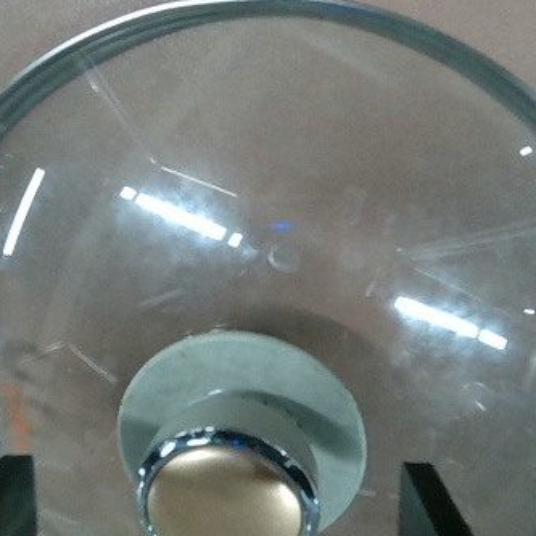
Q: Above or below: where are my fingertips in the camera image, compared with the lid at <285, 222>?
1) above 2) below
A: 2
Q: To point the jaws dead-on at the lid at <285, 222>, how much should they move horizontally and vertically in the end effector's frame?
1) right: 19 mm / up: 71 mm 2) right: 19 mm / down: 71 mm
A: 1
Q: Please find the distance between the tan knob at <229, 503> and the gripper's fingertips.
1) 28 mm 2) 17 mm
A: 2
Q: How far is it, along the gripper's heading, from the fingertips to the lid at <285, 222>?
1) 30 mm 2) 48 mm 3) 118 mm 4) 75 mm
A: 1
